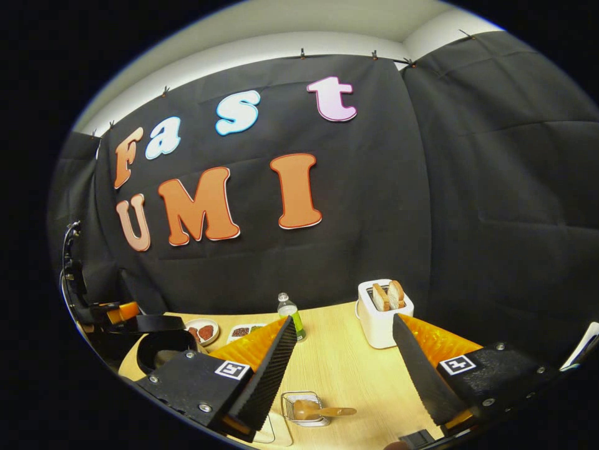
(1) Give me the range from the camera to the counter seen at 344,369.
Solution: 396 mm
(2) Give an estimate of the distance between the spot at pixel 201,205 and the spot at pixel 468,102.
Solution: 1177 mm
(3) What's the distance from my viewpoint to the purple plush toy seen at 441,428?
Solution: no purple plush toy in this image
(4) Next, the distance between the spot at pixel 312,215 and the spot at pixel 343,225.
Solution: 130 mm
